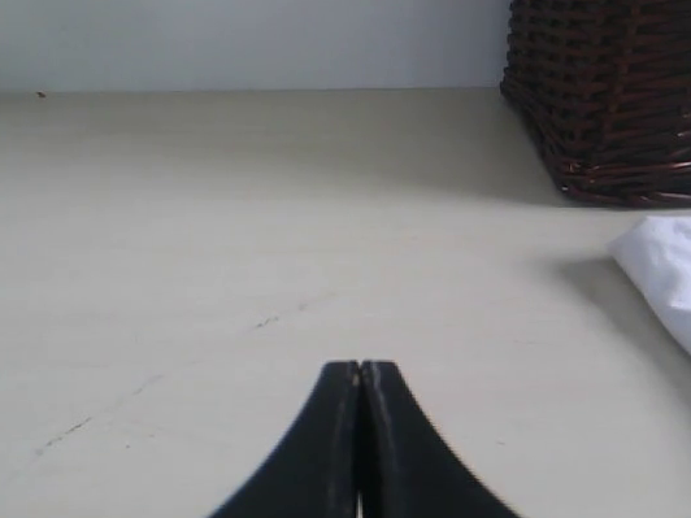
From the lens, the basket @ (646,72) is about 42.0 cm away.
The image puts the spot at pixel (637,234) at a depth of 40.4 cm.
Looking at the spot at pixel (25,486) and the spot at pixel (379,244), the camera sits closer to the spot at pixel (25,486).
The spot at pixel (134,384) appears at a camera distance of 35.0 cm.
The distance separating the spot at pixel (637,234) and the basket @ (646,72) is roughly 11.1 cm.
